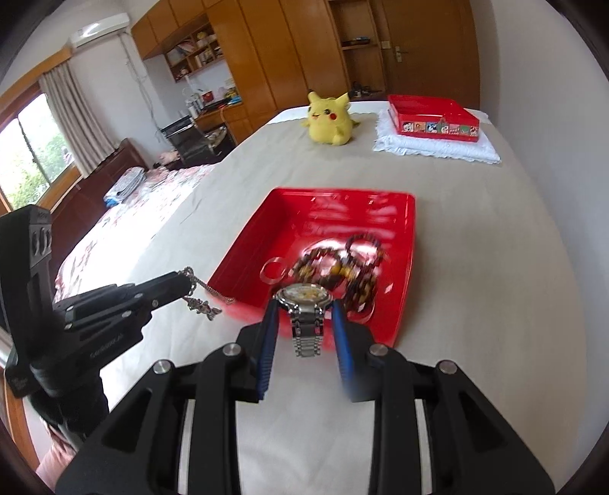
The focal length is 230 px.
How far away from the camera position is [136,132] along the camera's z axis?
1.979 m

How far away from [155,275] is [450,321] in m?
0.574

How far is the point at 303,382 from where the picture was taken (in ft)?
0.823

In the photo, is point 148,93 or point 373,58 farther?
point 148,93

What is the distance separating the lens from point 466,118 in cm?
43.9

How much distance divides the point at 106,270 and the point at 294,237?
4.853 feet

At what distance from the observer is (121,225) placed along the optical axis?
149.9 centimetres

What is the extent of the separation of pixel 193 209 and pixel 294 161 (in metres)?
0.312

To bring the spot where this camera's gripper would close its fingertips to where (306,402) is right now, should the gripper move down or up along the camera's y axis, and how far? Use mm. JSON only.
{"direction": "down", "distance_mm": 143}

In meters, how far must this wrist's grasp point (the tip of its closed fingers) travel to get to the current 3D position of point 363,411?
0.178

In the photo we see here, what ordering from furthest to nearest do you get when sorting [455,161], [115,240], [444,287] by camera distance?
1. [115,240]
2. [455,161]
3. [444,287]

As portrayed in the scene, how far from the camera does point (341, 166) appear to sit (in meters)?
0.536

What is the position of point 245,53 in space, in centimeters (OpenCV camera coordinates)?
(-56.3, -183.2, 154.6)

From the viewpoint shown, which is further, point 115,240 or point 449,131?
point 115,240

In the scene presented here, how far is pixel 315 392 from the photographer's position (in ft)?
0.785

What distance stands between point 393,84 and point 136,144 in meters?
2.968

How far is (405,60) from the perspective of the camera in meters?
1.605

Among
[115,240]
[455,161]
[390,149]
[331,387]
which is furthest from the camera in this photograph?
[115,240]

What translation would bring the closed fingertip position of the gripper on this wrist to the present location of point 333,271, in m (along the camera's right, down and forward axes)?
(0.040, -0.005, 0.210)

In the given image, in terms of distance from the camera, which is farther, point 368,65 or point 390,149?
point 368,65

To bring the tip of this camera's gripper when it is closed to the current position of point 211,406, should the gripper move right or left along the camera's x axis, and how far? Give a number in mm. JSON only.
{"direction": "left", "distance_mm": 28}

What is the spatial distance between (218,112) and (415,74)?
85.30 inches

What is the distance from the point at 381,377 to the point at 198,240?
504 mm

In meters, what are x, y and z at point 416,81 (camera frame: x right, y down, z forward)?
(1.153, -1.747, 1.743)

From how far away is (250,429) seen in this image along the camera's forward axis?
220 mm

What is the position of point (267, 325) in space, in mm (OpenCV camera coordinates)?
(-16, 33, 96)

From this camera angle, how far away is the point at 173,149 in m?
2.342
